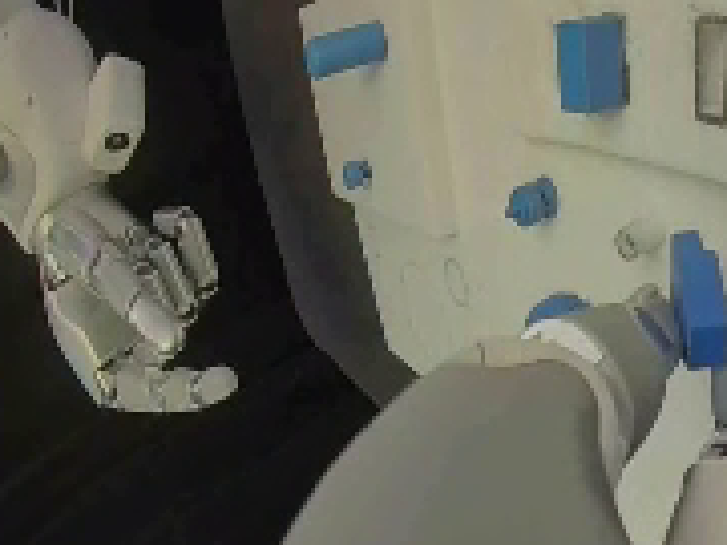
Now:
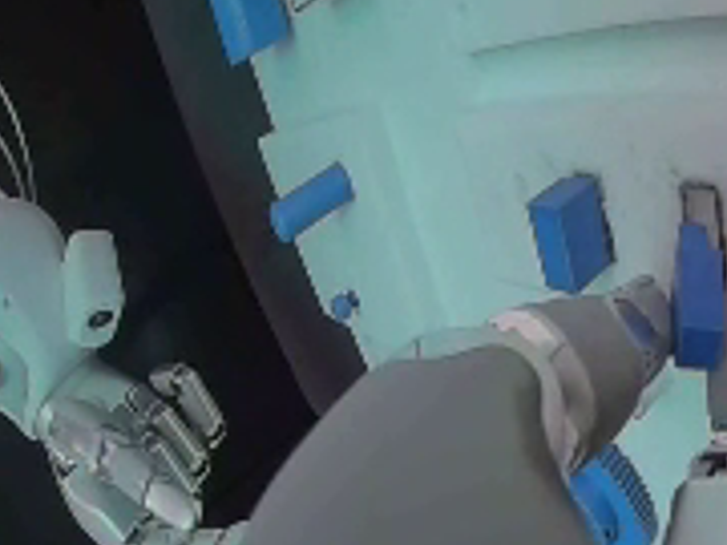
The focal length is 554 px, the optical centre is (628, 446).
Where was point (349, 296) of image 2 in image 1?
[361, 166]
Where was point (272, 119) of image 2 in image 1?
out of view
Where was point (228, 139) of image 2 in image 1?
[266, 16]
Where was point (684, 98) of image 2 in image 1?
out of view
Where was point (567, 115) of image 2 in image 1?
out of view
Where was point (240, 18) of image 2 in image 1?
out of view
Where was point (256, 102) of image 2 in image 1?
out of view
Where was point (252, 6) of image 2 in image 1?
out of view
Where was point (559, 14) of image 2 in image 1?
out of view
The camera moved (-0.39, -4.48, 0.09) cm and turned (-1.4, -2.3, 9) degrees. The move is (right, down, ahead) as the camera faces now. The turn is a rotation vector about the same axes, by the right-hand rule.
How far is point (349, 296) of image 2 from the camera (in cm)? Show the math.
Same point in image 1: (361, 166)
Lens distortion: too large to triangulate
Depth ≈ 27.6 cm
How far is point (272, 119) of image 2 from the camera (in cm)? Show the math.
Same point in image 1: out of view, so can't triangulate
Depth ≈ 27.0 cm
